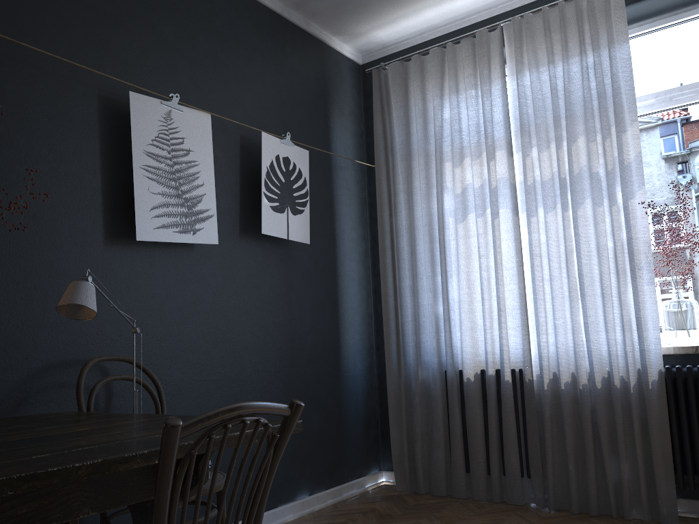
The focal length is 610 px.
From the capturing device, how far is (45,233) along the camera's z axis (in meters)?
2.35

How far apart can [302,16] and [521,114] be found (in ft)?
4.97

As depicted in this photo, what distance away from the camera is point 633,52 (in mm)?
3533

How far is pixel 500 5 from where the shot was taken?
3.79 meters

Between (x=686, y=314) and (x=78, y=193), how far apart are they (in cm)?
293

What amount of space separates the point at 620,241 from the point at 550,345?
66 centimetres

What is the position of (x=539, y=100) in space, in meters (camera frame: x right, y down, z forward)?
(1.07, -0.96, 3.40)

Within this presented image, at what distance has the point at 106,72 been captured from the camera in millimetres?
2657

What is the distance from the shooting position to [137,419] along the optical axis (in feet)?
5.79

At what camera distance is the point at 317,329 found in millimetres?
3666

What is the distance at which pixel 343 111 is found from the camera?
4161 millimetres

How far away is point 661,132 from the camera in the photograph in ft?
11.2

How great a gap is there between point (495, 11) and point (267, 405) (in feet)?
11.4

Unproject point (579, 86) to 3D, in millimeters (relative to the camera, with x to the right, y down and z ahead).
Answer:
(1262, -1016, 3316)

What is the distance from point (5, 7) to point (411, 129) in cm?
238

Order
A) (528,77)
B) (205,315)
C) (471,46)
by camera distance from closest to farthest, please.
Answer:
1. (205,315)
2. (528,77)
3. (471,46)

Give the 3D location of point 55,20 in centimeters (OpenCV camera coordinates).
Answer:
(-121, -103, 249)

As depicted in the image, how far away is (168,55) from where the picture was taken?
2.96 meters

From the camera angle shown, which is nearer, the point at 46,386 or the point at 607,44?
the point at 46,386

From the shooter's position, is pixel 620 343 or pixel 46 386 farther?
pixel 620 343

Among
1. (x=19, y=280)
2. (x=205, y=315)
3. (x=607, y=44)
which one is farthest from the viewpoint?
(x=607, y=44)

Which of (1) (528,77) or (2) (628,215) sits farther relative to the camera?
(1) (528,77)

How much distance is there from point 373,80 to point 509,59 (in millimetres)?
940
